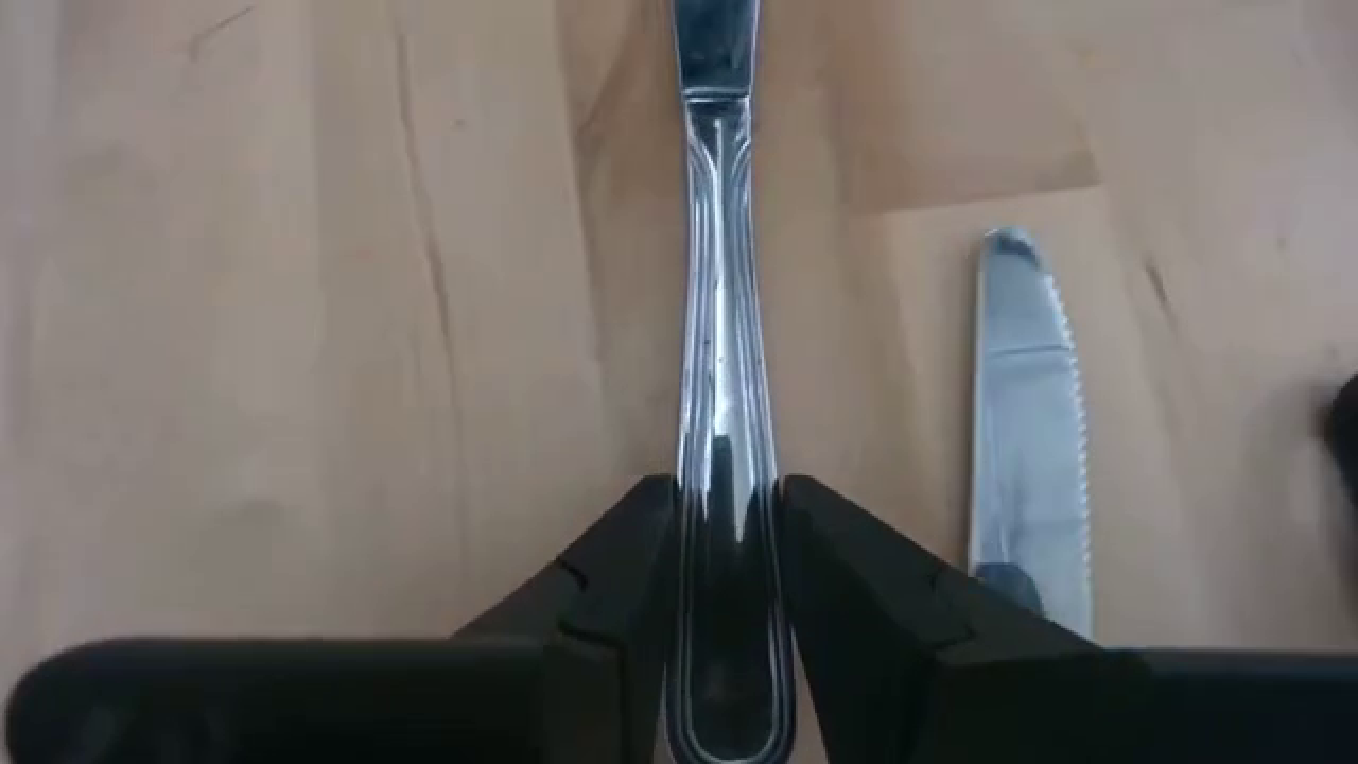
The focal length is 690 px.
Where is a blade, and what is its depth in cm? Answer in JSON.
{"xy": [1030, 491], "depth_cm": 10.1}
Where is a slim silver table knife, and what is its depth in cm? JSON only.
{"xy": [728, 675], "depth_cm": 9.5}
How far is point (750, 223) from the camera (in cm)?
10.6
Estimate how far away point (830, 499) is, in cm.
9.4
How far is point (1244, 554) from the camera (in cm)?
10.3
